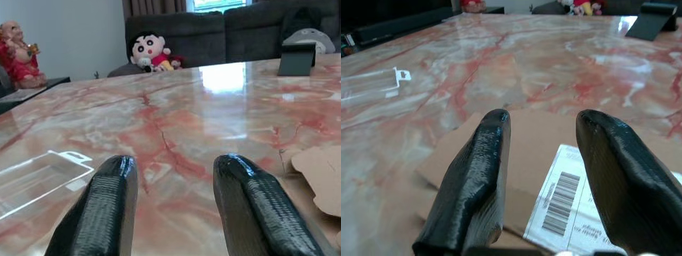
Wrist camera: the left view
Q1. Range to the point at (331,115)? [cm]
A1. 41.2

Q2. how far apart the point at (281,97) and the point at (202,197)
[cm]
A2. 32.3

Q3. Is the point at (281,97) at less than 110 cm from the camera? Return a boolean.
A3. true

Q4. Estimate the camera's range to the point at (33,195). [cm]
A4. 29.3

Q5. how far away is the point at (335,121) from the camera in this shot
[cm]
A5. 38.9

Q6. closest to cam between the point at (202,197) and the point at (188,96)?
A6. point at (202,197)

